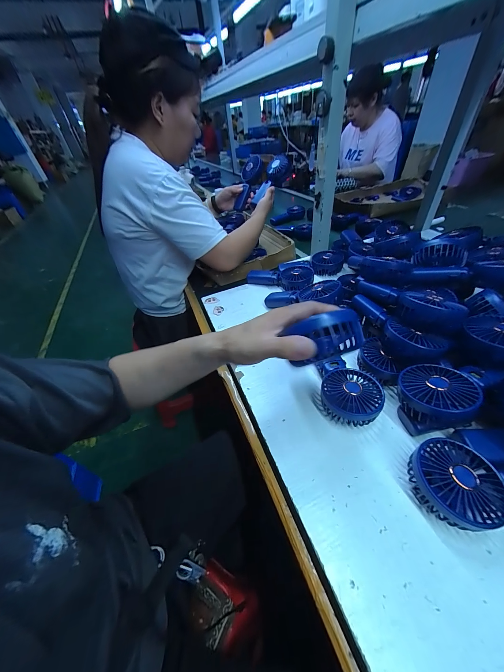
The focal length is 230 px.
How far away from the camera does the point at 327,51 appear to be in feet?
1.538

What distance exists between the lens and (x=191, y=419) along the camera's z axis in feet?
3.987

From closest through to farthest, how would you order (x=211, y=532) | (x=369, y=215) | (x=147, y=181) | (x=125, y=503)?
(x=125, y=503) < (x=211, y=532) < (x=147, y=181) < (x=369, y=215)

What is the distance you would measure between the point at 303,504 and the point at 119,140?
2.826 ft

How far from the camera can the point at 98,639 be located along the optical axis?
0.244 meters

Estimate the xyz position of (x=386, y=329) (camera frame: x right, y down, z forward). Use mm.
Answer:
(216, -10, 375)

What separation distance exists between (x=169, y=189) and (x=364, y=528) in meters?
0.716

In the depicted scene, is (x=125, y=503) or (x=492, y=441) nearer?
(x=492, y=441)

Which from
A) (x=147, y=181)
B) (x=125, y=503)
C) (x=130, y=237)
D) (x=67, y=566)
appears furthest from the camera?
(x=130, y=237)

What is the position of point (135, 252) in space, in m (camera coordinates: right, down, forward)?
(-0.330, -0.237, 0.659)

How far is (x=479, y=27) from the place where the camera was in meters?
0.583

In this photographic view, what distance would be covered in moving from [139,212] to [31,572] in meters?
0.637

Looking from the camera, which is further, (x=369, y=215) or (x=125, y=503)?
(x=369, y=215)

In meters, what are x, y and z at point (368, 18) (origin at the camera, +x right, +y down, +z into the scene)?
(0.217, -0.591, 0.435)

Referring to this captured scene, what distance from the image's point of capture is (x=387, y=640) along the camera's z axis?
208 mm

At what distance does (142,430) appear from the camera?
4.086 feet

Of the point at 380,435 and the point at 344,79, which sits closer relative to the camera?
the point at 380,435

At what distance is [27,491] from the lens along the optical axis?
0.712ft

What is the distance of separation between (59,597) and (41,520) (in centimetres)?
6.7

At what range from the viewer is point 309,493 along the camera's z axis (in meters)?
0.294

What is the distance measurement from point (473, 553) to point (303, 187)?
6.294 ft

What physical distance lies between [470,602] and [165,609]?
34.6 cm

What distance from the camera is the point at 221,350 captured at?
27.1 cm
